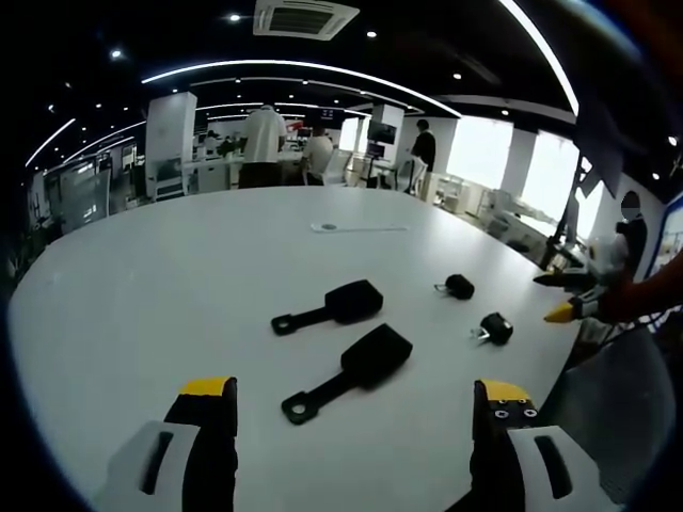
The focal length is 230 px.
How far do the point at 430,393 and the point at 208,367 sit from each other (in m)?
0.27

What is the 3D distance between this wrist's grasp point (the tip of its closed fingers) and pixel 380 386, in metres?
0.14

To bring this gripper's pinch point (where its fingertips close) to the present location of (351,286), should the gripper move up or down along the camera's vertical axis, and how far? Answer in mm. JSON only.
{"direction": "up", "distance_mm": 39}

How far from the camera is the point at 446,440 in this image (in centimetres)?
17.7

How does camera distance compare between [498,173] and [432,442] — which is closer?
[432,442]

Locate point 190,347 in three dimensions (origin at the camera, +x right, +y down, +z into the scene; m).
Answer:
(-0.210, 0.095, 0.226)

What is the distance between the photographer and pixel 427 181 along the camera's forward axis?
374.6cm

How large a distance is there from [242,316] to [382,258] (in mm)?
319

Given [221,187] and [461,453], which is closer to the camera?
[461,453]

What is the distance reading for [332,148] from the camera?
8.001 ft

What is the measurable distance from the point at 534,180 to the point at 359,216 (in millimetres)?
4843

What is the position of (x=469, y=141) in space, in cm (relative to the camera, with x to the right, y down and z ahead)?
(282.9, -323.2, 432.2)

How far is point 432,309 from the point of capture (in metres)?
0.37

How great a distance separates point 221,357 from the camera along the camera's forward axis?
22.7 centimetres

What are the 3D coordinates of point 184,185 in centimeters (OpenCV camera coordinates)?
(-213.5, -111.5, 210.3)

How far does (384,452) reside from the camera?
0.544 feet

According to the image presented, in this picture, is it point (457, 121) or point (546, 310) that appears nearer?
point (546, 310)

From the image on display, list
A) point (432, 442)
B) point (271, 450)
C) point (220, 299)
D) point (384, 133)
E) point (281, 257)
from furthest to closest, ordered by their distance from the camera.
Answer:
point (384, 133) > point (281, 257) > point (220, 299) > point (432, 442) > point (271, 450)

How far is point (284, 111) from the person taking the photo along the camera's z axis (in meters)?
5.18

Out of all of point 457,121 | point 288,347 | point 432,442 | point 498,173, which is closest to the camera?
point 432,442

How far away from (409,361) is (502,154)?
5498 millimetres

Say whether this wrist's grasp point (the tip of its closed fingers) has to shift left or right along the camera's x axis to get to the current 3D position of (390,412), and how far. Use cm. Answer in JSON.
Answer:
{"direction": "right", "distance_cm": 3.6}

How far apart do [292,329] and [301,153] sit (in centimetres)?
317.2

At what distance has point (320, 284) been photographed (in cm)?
38.7

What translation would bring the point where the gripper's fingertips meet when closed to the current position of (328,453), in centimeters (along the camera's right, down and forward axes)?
(-2.7, 10.9, 4.5)

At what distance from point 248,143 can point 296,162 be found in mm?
720

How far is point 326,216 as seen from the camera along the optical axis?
2.293 feet
